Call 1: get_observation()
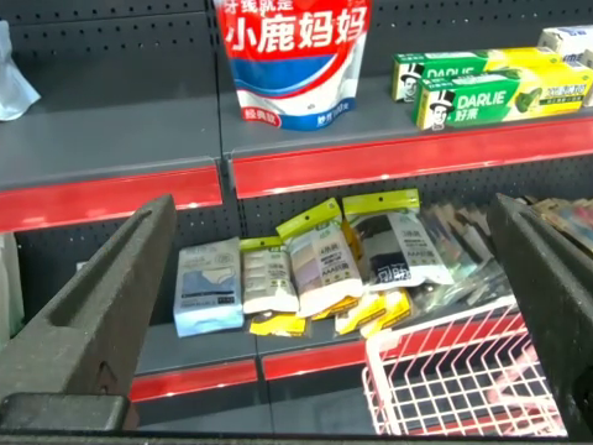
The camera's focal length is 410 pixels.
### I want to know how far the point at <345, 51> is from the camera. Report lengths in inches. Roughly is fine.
16 inches.

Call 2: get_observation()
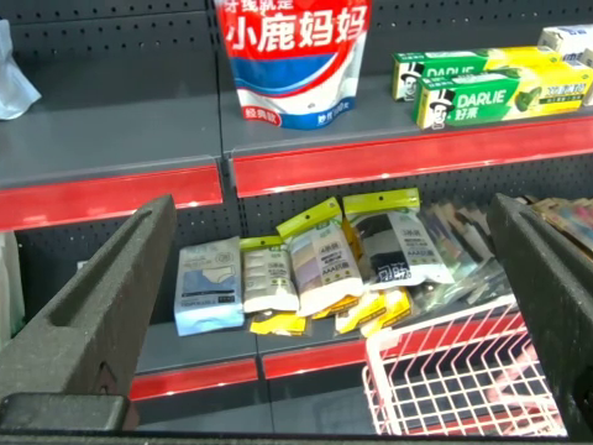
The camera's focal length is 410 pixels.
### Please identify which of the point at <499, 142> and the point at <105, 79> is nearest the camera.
The point at <499, 142>.

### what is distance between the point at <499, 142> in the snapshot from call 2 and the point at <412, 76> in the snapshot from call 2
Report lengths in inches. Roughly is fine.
5 inches.

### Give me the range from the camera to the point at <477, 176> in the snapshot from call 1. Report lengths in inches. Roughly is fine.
35 inches.

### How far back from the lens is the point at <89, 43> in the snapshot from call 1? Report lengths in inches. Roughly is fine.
23 inches.

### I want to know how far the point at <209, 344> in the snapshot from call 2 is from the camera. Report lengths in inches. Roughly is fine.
28 inches.

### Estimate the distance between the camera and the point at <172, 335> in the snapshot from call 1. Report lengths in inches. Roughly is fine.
29 inches.

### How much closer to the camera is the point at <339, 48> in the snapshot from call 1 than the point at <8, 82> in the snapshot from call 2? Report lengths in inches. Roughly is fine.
3 inches.

